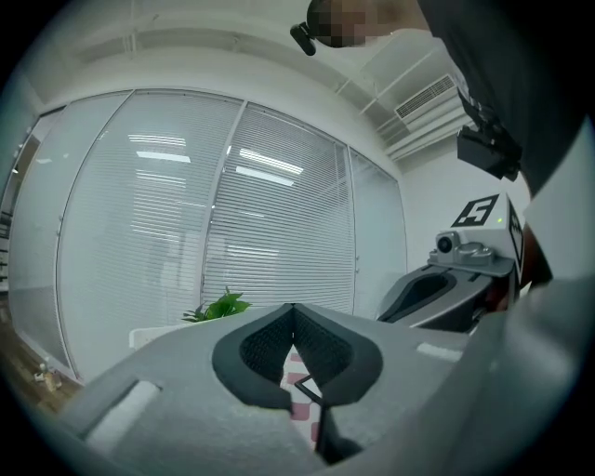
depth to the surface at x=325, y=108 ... 131.4 centimeters
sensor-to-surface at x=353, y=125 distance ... 150.7 centimeters
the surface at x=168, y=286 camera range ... 52.9 centimeters
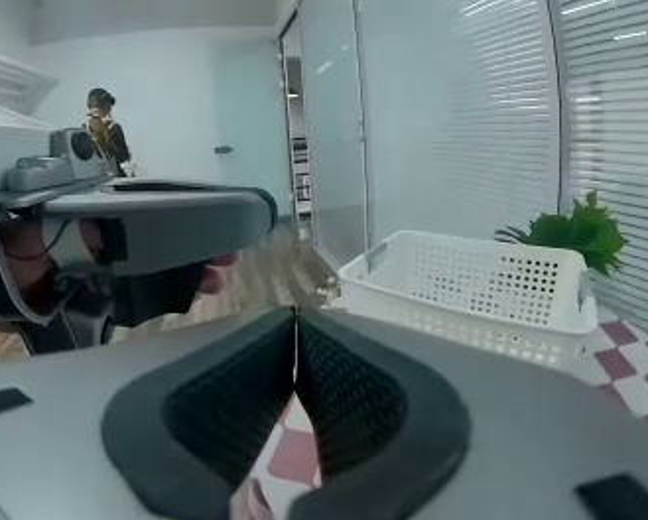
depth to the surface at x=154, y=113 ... 268.9 centimeters
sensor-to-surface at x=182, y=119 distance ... 280.5 centimeters
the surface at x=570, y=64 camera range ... 49.8 centimeters
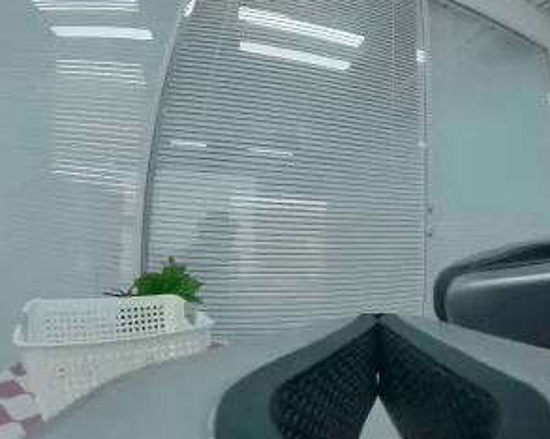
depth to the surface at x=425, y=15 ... 105.8 centimeters
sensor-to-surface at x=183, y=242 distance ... 102.3 centimeters
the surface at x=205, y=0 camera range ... 101.7 centimeters
